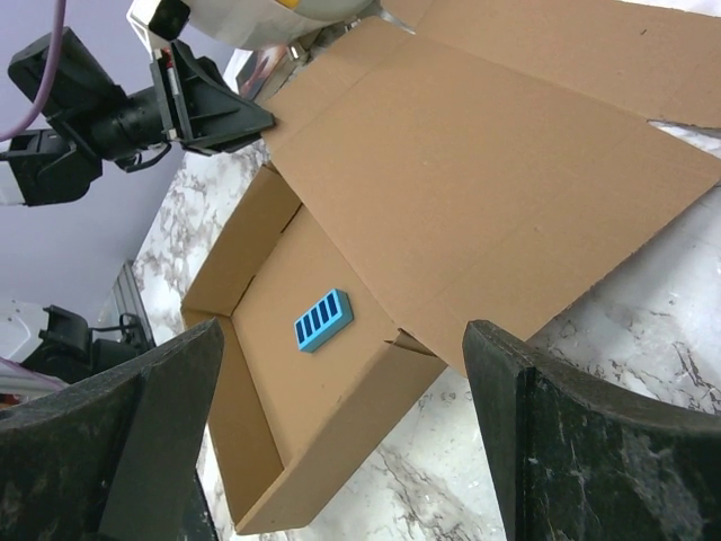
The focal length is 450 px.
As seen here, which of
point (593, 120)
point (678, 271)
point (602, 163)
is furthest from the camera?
point (593, 120)

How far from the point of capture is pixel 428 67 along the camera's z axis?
15.01 inches

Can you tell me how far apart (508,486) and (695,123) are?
22.5 cm

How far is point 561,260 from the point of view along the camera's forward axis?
0.220 meters

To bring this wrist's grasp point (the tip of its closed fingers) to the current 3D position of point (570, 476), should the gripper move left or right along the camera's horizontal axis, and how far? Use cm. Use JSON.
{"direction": "right", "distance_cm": 4.3}

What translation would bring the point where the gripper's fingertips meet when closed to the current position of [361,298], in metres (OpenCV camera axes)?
(0.005, 0.003, 0.220)

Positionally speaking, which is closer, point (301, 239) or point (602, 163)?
point (602, 163)

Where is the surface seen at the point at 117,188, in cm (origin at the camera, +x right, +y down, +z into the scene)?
(-45.9, -15.7, 82.4)

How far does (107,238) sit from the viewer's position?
0.855m

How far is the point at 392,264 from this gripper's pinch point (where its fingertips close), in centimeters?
13.5

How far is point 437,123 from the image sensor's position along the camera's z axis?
33.3 centimetres

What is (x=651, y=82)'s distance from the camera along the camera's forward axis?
0.251 m

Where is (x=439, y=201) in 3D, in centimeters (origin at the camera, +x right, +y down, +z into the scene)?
(5.0, -4.6, 28.8)

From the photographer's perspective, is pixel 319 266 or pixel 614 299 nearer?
pixel 614 299

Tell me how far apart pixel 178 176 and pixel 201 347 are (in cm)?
76.9

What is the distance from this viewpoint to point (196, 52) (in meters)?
0.787

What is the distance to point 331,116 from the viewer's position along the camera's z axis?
408 millimetres

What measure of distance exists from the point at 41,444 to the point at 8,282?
0.953 m

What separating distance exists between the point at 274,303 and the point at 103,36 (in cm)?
59.2

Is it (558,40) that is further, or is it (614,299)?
(558,40)

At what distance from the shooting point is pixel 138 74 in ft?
2.495

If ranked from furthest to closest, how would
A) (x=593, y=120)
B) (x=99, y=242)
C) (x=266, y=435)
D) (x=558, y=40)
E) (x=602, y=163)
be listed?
(x=99, y=242) → (x=266, y=435) → (x=558, y=40) → (x=593, y=120) → (x=602, y=163)

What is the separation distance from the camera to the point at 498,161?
0.281 m

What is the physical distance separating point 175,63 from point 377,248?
0.288 m

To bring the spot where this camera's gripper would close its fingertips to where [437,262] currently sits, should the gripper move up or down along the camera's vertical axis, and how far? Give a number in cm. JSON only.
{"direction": "up", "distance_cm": 2.4}

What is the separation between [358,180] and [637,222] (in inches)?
7.54

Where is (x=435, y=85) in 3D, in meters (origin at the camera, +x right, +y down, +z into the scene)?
(0.060, -0.154, 0.362)
